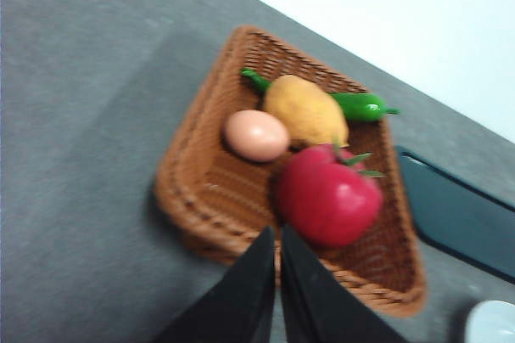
Q1. How far must I translate sideways so my jaws align with the orange-yellow fruit at 307,109?
1) 27 millimeters to the right
2) 27 millimeters to the left
A1. 1)

Q2. distance from fingertips to the tomato?
1) 70 millimeters
2) 148 millimeters
3) 33 millimeters
A2. 2)

Q3. The pale pinkish fruit at 255,134 — left of the gripper or not?
1) Yes
2) No
A3. 1)

Q4. What is the distance that the fingertips are from the green pepper?
1) 172 millimeters
2) 317 millimeters
A4. 2)

